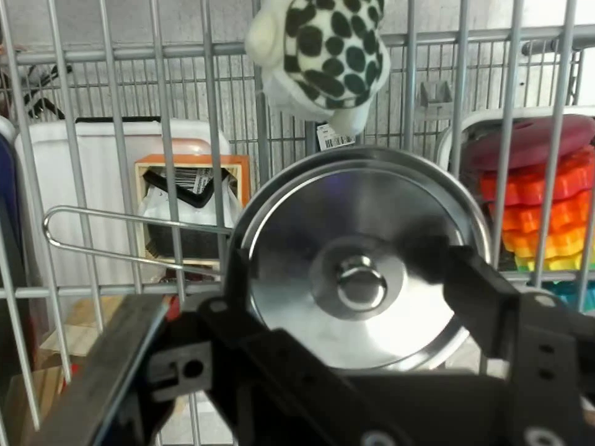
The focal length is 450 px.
camera to the round silver lid at x=302, y=204 distance pls
Write "missing" for anything that's not in the picture.
around 18.6 cm
